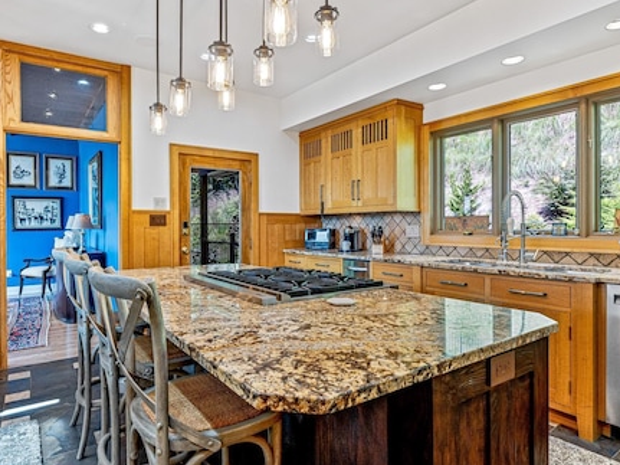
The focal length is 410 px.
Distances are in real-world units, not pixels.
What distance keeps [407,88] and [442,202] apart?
1.18m

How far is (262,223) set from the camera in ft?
16.6

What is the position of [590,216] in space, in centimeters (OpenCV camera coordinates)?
(206, -11, 310)

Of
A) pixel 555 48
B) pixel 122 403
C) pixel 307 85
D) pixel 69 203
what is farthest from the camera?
pixel 69 203

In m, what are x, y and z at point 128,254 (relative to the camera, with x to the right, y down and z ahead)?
(-1.81, 0.22, 4.07)

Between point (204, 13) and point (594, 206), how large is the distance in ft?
10.5

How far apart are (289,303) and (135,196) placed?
3000 mm

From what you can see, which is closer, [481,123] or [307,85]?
[481,123]

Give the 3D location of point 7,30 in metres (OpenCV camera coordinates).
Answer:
(-2.44, -1.62, 3.29)

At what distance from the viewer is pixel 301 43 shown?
11.9 ft

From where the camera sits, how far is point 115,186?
4.25 metres

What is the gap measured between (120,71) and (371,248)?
3.16 meters

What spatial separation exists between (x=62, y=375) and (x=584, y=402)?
12.2ft

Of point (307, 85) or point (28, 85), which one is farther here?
point (307, 85)

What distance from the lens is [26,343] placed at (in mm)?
4122

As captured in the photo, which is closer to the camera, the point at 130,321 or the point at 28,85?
the point at 130,321

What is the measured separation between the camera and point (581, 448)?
229 centimetres

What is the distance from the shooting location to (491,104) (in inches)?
142

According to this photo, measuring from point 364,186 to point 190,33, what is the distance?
2162mm

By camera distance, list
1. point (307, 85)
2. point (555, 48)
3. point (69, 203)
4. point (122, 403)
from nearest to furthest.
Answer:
1. point (122, 403)
2. point (555, 48)
3. point (307, 85)
4. point (69, 203)

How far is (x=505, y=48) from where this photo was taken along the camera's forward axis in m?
2.82

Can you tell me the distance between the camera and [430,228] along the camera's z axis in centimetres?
416

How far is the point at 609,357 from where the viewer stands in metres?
2.36
